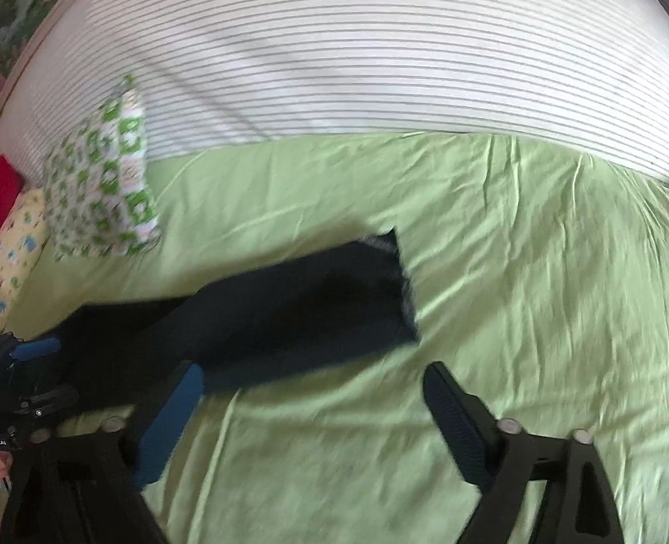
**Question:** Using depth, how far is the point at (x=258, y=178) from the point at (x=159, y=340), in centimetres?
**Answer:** 19.0 centimetres.

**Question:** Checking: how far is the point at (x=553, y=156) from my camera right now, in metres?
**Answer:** 0.218 metres.

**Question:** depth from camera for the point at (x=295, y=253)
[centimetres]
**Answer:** 26.5 centimetres.

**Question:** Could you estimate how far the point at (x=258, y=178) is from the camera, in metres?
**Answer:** 0.295 metres.

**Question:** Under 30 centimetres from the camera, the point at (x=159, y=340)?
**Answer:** Yes.

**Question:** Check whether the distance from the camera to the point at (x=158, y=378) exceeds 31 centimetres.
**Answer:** No.

